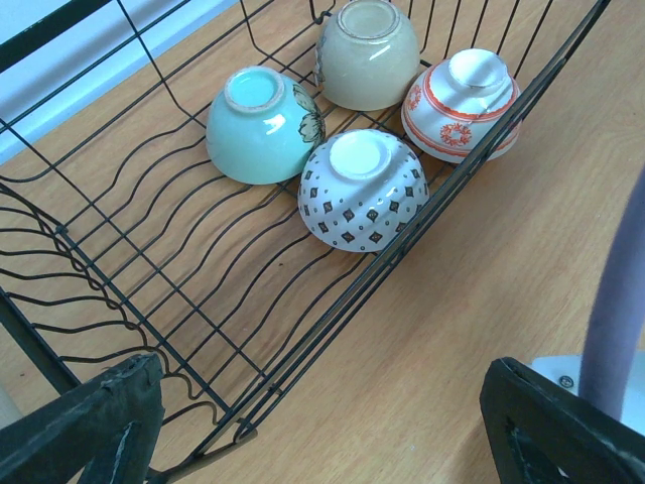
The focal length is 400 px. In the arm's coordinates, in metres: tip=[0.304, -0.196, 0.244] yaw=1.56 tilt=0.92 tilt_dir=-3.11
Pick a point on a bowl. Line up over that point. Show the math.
Bowl: pixel (364, 187)
Going straight down, the gripper lands at: (338, 419)
Offset right in the image ≈ 0.022 m
Offset up in the image ≈ 0.161 m
Image right, in the arm's axes = (cos(yaw), sin(yaw)) = (cos(1.56), sin(1.56)) = (0.011, 1.000)
Image up, in the arm's axes = (-sin(yaw), cos(yaw)) = (-1.000, 0.011)
Move = offset right × image right + offset up × image up = 0.022 × (0.011, 1.000) + 0.161 × (-1.000, 0.011) = (-0.161, 0.024) m
New position = tip + move = (0.304, -0.196) + (-0.161, 0.024) = (0.143, -0.172) m
Distance to move = √((-0.161)² + 0.024²) = 0.163 m
Already lined up (within 0.02 m)? 0.163 ≥ 0.02, so no
